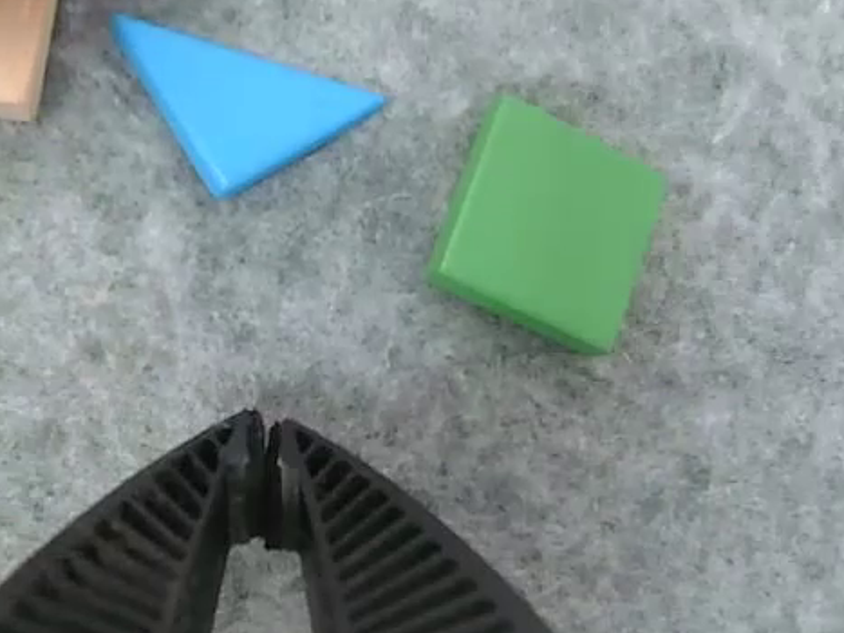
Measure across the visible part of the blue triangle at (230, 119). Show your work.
Physical span ≈ 2.4 cm
Edge pixels: (209, 188), (251, 54)
Span in the image = √((251 - 209)² + (188 - 54)²) = 140 px
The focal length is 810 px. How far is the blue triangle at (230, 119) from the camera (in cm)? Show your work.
Distance = focal length · physical span / span in the image = 810 · 2.4 / 140 = 13.9 cm
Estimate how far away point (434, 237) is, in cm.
14.9
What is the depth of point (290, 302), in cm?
14.2
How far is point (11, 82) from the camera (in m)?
0.128
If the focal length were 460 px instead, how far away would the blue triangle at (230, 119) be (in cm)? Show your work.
Distance = focal length · physical span / span in the image = 460 · 2.4 / 140 = 7.9 cm
